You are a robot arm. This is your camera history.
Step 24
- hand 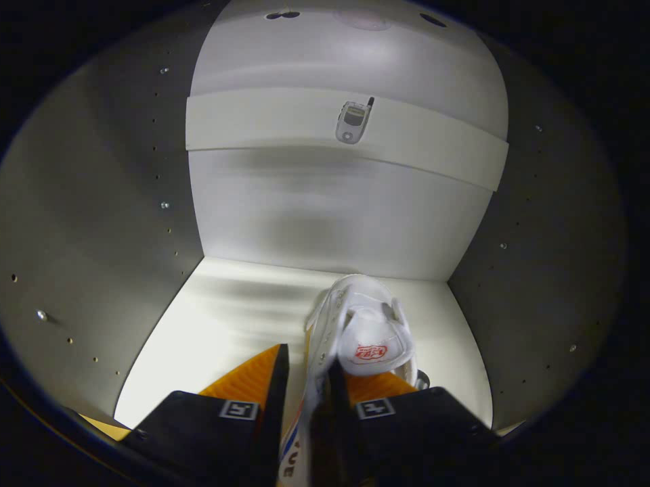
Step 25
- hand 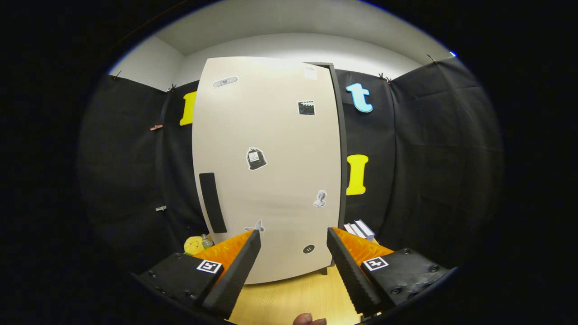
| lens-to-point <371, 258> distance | 8 cm |
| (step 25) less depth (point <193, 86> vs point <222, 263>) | point <222, 263> |
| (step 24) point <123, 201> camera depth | 12 cm |
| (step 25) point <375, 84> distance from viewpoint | 78 cm |
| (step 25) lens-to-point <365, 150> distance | 85 cm |
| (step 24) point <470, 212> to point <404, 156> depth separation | 3 cm |
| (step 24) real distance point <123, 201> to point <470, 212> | 35 cm |
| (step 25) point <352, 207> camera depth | 90 cm |
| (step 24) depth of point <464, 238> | 25 cm |
